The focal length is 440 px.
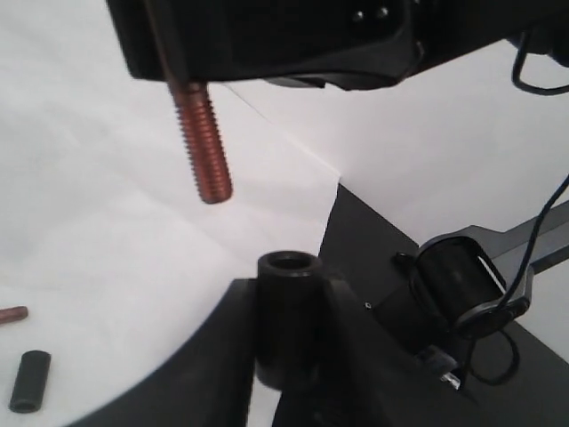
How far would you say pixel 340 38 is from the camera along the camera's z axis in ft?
0.378

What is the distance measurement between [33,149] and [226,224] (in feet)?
0.659

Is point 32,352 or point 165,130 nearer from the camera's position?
point 32,352

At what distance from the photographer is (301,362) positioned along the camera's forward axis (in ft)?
0.348

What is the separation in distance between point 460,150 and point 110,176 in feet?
1.617

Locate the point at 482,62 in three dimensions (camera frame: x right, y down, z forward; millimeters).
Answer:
(268, -179, 603)

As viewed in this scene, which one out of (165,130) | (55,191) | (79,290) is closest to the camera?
(79,290)

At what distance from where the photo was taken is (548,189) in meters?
0.651

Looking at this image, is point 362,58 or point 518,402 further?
point 518,402

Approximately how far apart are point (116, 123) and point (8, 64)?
0.119 m

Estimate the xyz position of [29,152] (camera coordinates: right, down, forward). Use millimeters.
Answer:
(-233, -38, 405)

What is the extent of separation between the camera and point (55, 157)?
0.418 metres

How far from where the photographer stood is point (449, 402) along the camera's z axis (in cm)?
6.5

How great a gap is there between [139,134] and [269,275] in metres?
0.452

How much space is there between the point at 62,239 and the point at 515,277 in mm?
385

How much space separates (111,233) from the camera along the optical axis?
0.394 m

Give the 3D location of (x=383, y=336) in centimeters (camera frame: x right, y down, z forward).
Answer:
(1.9, 2.8, 8.7)

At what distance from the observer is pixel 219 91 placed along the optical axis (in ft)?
2.328

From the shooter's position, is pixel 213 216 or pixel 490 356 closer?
pixel 213 216

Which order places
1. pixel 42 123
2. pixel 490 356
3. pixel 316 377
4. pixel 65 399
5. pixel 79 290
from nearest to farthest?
pixel 316 377
pixel 65 399
pixel 79 290
pixel 42 123
pixel 490 356

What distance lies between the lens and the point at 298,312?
103 mm

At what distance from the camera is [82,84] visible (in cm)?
51.6

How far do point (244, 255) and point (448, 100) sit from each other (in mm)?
381
